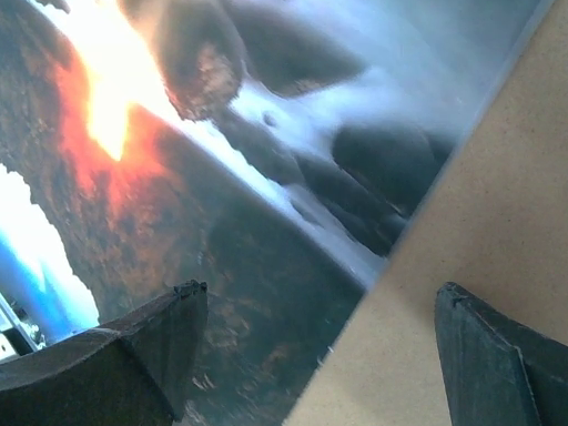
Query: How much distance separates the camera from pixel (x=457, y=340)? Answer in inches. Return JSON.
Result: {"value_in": 4.6}
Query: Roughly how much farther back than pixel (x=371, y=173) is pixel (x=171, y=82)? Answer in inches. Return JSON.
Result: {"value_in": 2.0}
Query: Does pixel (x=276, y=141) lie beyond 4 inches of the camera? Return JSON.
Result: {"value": true}
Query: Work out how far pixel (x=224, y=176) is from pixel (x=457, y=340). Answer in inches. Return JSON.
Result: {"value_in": 4.5}
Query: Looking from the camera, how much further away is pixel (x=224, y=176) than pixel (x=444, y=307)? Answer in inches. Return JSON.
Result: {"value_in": 2.6}
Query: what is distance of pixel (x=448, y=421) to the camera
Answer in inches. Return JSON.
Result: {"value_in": 6.2}
